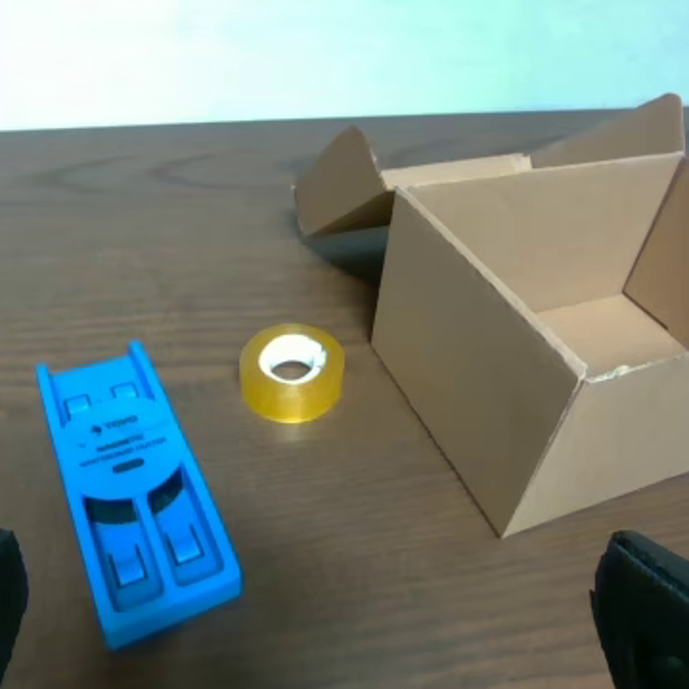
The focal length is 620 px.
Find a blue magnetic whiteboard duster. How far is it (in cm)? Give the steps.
Position in the image: (161, 567)
Edges: (69, 509), (200, 473)
Span in the image = sqrt((200 - 69)^2 + (509 - 473)^2) = 136 px
Actual span: about 5.2 cm
Depth = focal length * actual span / span in the image = 620 * 5.2 / 136 = 23.7 cm
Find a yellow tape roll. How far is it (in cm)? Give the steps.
Position in the image: (286, 400)
Edges: (240, 373), (341, 373)
Span in the image = 341 - 240 = 101 px
Actual span: about 5.2 cm
Depth = focal length * actual span / span in the image = 620 * 5.2 / 101 = 31.9 cm
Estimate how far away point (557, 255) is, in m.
0.371
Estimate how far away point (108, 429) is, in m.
0.267
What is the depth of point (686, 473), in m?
0.305
